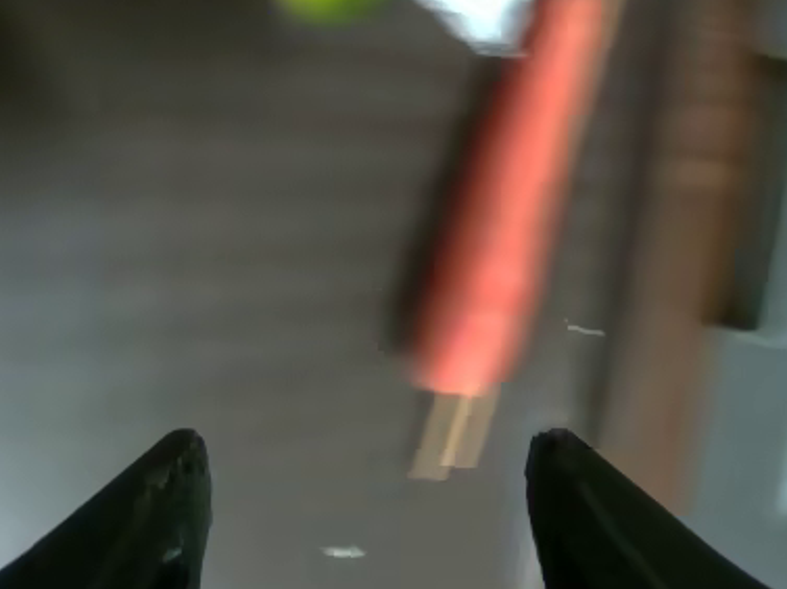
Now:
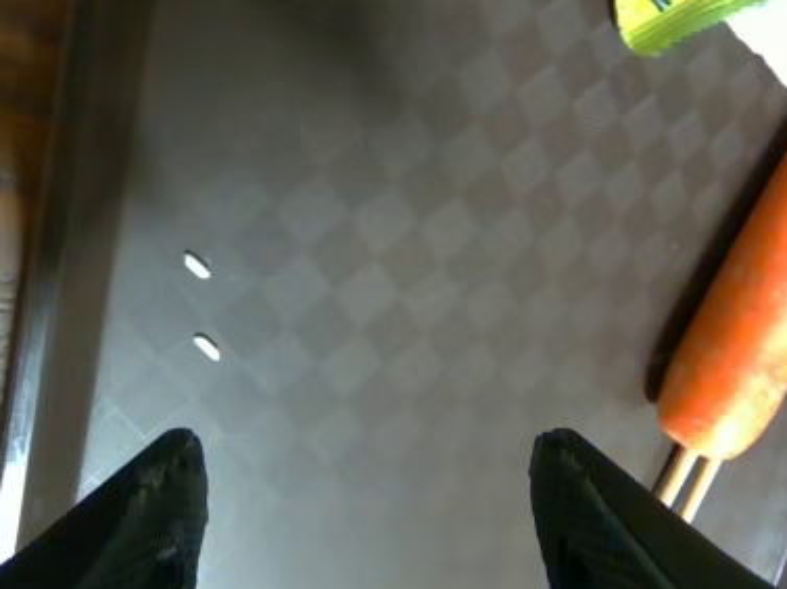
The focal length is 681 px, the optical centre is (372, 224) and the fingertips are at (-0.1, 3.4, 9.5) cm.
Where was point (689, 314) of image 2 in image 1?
[432, 275]
